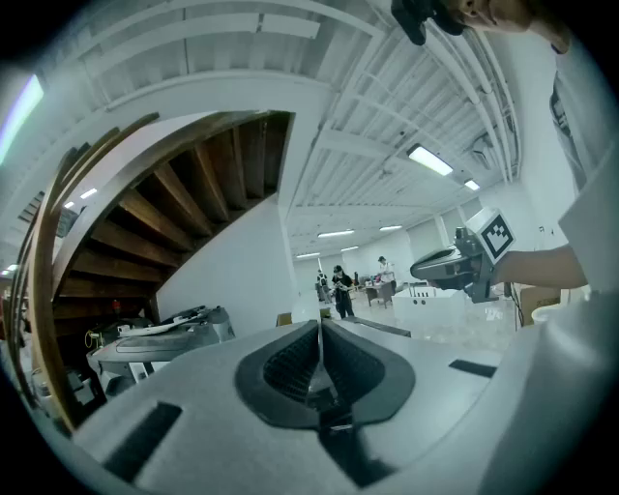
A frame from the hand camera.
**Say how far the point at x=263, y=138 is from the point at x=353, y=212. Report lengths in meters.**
2.91 m

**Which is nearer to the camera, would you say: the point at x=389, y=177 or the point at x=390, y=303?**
the point at x=389, y=177

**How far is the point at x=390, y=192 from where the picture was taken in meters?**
2.93 m

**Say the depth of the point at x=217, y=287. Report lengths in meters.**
1.51 m

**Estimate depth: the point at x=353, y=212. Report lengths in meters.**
3.57 m

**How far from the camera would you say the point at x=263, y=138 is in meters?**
1.02 m

